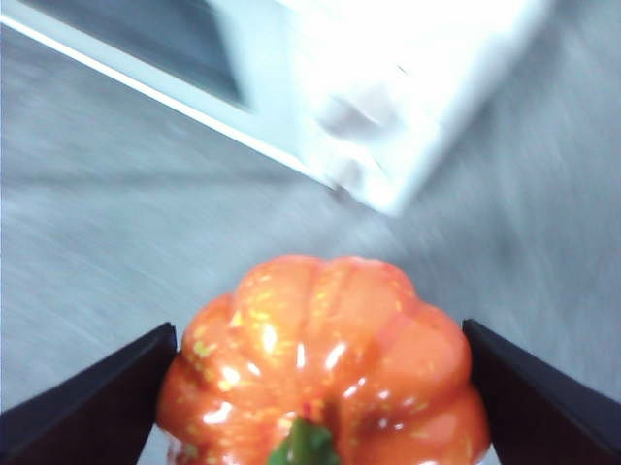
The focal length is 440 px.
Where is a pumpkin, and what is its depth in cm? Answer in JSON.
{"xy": [324, 372], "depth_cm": 8.3}
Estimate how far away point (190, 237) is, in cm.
28.8
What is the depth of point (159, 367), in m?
0.110
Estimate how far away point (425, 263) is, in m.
0.283
